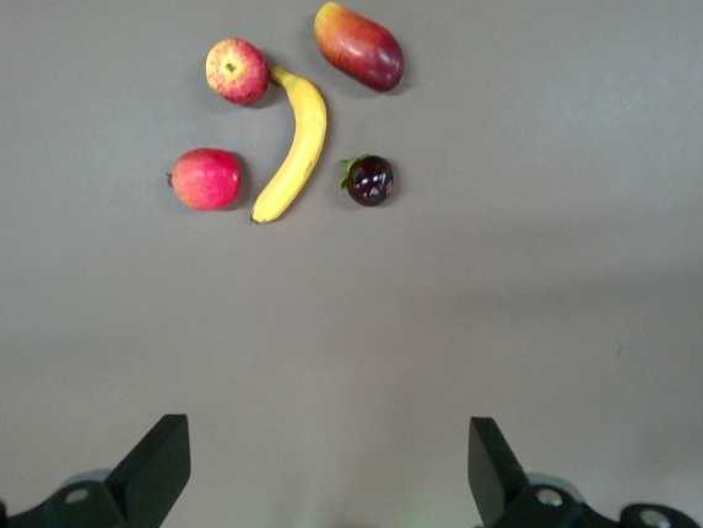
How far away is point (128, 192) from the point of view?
624 millimetres

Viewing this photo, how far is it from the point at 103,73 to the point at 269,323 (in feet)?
1.254

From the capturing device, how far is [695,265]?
1.984ft

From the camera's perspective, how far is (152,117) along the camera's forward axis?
0.606m

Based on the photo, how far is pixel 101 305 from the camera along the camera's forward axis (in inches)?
25.72

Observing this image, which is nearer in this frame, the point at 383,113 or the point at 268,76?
the point at 268,76

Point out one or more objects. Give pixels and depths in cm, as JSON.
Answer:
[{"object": "dimpled red apple", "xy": [239, 69], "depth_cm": 52.9}, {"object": "yellow banana", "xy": [296, 146], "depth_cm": 56.7}, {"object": "dark purple round fruit", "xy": [371, 181], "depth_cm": 55.7}, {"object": "red-and-yellow oval mango-like fruit", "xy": [358, 44], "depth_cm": 52.4}, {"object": "plain red round fruit", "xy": [207, 178], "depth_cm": 55.1}]

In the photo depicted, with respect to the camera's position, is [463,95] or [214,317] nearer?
[463,95]

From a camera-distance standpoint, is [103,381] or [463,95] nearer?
[463,95]

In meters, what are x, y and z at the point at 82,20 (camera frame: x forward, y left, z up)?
(0.588, 0.333, 0.302)

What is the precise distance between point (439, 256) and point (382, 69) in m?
0.240

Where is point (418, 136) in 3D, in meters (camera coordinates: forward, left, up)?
(0.595, -0.085, 0.159)

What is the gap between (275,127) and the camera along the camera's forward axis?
60.1 centimetres

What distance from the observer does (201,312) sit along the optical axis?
0.649m

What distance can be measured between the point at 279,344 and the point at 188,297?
0.453ft

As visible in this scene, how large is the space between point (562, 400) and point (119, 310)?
0.621m

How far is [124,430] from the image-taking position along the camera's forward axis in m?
0.686

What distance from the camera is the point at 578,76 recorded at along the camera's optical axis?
1.877 feet
